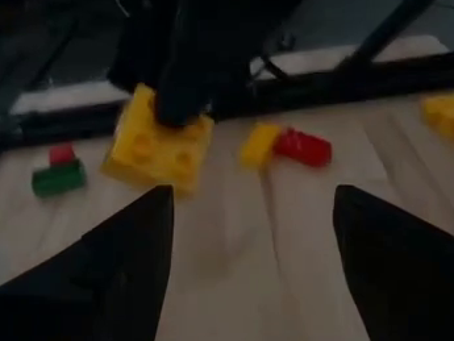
Q1. From the fingertips, how far forward (along the gripper axis) is the small yellow block at pixel (254, 156)?
[1] 38.6 centimetres [2] 77.3 centimetres [3] 19.3 centimetres [4] 9.6 centimetres
A1. [1] 38.6 centimetres

